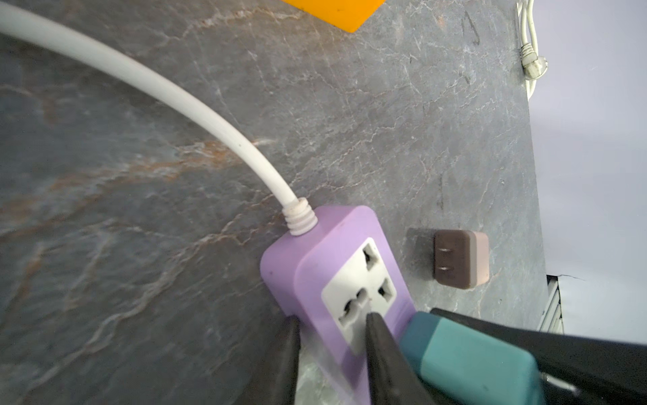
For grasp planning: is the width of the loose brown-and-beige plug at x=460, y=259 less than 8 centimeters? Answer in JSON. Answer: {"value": true}
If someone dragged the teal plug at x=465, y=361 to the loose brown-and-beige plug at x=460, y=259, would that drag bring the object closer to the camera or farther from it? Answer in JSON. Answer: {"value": "farther"}
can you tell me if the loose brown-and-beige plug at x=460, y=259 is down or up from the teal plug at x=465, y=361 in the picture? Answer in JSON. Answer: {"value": "up"}
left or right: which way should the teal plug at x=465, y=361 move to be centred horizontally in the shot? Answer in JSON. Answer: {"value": "left"}
